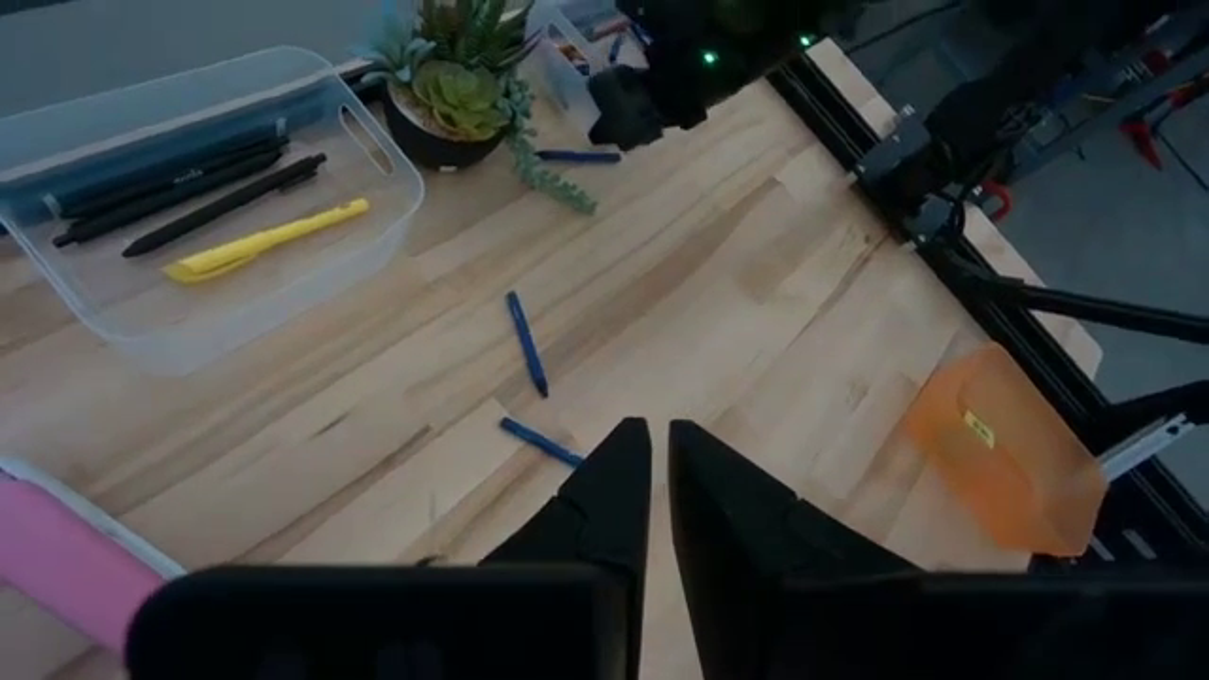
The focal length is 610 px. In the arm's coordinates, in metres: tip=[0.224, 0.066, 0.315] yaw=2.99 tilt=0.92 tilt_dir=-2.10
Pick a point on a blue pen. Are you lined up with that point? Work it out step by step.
Blue pen: pixel (514, 301)
Spot straight below the gripper: (394, 606)
Offset right in the image ~ 0.055 m
Offset up in the image ~ 0.223 m
Image right, in the arm's axes = (cos(yaw), sin(yaw)) = (cos(2.99), sin(2.99)) = (-0.989, 0.151)
Image up, in the arm's axes = (-sin(yaw), cos(yaw)) = (-0.151, -0.989)
Move = offset right * image right + offset up * image up = 0.055 * (-0.989, 0.151) + 0.223 * (-0.151, -0.989) = (-0.088, -0.212) m
New position = tip + move = (0.224, 0.066) + (-0.088, -0.212) = (0.136, -0.146) m
Length of the move = sqrt((-0.088)**2 + (-0.212)**2) = 0.230 m
Lined up (within 0.02 m)? 0.230 >= 0.02, so no
